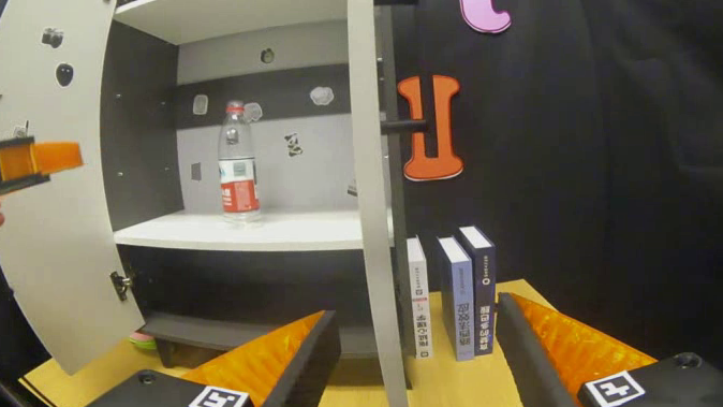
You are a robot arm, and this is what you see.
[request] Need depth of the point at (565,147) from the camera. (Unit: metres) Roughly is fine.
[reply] 0.84 metres
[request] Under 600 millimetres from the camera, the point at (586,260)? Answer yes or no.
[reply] No
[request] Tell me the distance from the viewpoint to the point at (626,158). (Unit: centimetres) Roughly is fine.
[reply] 77 centimetres
